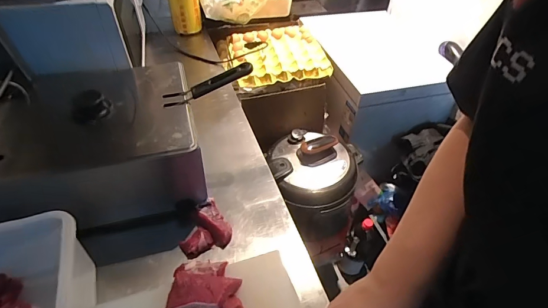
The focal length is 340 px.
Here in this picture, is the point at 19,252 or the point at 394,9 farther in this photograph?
the point at 394,9

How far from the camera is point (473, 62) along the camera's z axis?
387 mm

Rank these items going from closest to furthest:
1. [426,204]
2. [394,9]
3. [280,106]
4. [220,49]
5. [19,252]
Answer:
[426,204]
[19,252]
[280,106]
[220,49]
[394,9]

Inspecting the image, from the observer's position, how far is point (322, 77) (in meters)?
1.003

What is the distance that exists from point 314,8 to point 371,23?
24.7 centimetres

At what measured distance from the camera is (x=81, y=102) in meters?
0.560

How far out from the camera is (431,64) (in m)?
1.388

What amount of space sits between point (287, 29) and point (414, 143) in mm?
549

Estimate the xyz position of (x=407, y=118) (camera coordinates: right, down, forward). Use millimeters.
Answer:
(424, -113, 1070)

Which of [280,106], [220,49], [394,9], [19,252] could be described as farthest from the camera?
[394,9]

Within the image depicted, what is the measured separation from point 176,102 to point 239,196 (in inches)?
8.49

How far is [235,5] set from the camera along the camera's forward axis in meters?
1.054

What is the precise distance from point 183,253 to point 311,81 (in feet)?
2.077

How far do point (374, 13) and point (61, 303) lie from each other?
1358 mm

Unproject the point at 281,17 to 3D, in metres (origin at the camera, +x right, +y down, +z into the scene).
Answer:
(0.029, -0.500, 1.235)

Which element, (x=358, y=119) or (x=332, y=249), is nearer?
(x=358, y=119)

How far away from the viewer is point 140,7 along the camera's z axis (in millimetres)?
1023

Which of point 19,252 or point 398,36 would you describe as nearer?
point 19,252

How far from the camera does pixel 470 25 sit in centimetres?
123.8

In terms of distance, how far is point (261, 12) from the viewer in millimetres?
1156

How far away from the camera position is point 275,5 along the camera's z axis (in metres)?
1.172

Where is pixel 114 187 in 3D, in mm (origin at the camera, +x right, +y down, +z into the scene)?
(-255, 53, 539)

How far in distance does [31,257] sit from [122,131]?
230 millimetres
